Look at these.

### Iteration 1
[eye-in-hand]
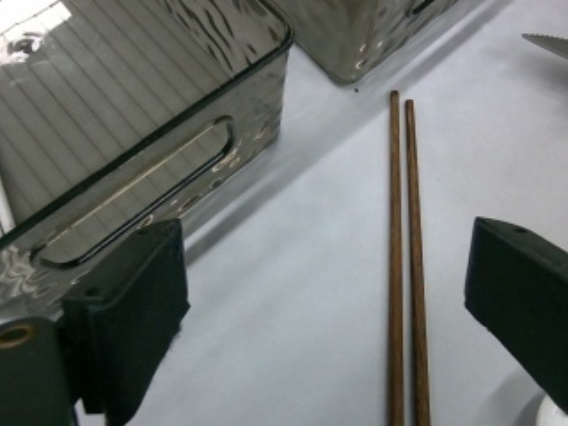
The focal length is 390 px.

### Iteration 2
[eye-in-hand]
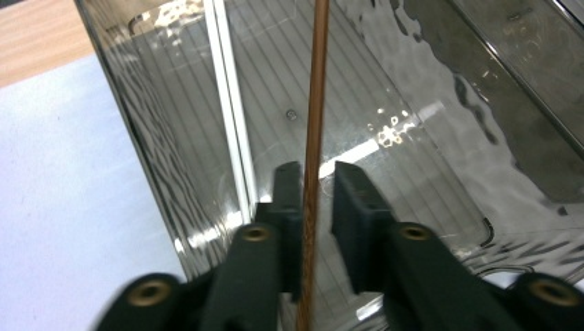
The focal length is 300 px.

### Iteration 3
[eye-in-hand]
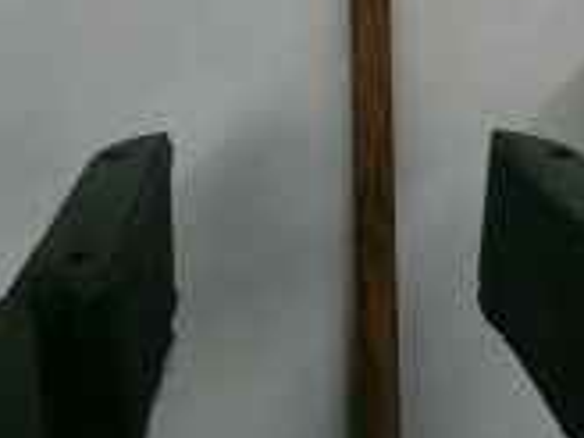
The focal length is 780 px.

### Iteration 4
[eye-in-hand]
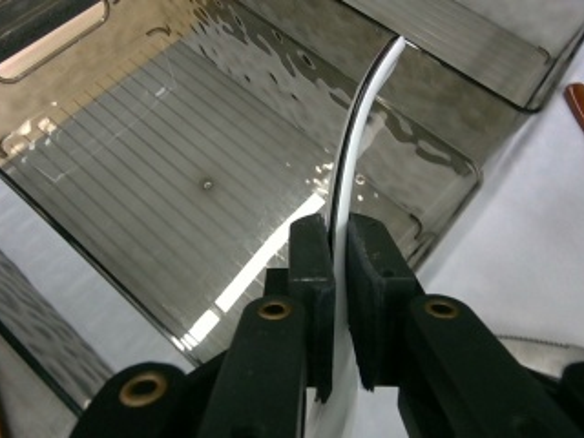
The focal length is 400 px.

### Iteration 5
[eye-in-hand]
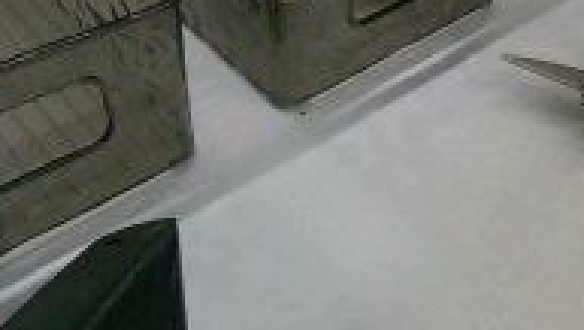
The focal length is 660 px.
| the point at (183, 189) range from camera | 269 millimeters |
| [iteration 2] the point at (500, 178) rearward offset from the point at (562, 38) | 50 millimeters |
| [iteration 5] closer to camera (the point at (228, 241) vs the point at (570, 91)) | The point at (228, 241) |
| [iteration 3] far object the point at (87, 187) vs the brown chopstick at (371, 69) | The brown chopstick at (371, 69) |
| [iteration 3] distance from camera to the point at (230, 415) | 135 millimeters |
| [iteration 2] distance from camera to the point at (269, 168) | 189 millimeters |
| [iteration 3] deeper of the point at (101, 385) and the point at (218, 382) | The point at (218, 382) |
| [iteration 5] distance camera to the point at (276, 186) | 271 millimeters |
